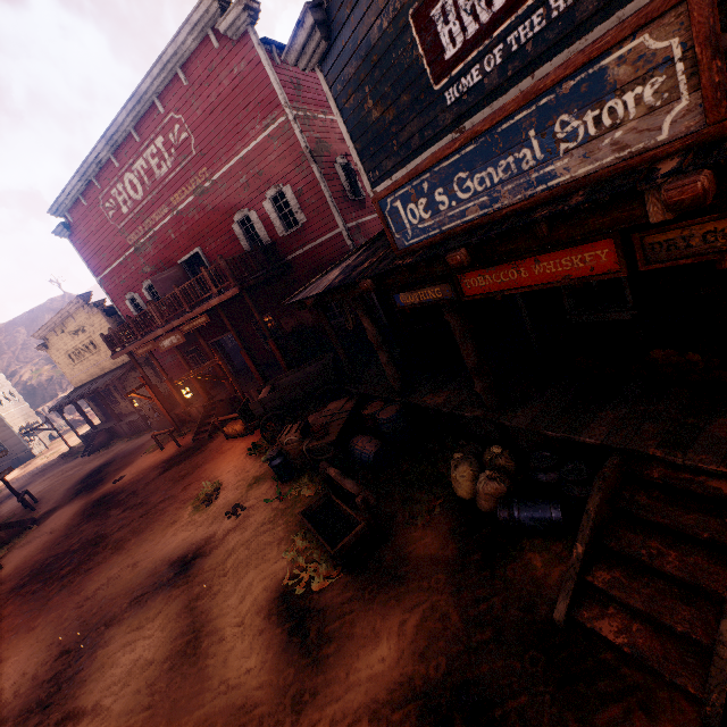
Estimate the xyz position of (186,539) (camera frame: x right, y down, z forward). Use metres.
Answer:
(-4.23, 4.20, 8.70)

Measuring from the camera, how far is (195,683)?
16.6 ft

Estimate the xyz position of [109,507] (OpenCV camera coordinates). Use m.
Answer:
(-9.23, 5.22, 13.21)

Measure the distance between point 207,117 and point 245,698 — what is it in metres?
16.6

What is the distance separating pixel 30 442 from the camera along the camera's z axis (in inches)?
1435

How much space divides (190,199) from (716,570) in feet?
60.4

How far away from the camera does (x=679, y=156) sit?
93.9 inches

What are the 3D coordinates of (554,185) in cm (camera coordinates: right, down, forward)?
(166, -154, 315)

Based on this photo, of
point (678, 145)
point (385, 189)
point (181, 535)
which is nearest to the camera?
point (678, 145)

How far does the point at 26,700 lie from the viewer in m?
6.26

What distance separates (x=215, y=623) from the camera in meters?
5.86

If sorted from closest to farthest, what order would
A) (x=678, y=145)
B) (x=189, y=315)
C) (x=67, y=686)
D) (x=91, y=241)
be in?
(x=678, y=145)
(x=67, y=686)
(x=189, y=315)
(x=91, y=241)

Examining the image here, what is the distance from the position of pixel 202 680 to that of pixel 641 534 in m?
5.86

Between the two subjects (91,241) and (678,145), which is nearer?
(678,145)

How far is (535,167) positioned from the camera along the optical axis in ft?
10.5

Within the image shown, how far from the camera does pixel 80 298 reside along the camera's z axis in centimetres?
2177

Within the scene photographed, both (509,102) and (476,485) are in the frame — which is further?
(476,485)

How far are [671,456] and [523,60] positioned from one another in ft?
16.2

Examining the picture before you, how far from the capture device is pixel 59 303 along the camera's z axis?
7194cm

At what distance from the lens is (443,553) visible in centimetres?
512

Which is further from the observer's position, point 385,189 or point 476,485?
point 476,485

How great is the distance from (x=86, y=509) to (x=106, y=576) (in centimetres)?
702

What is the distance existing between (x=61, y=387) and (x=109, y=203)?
51.9m
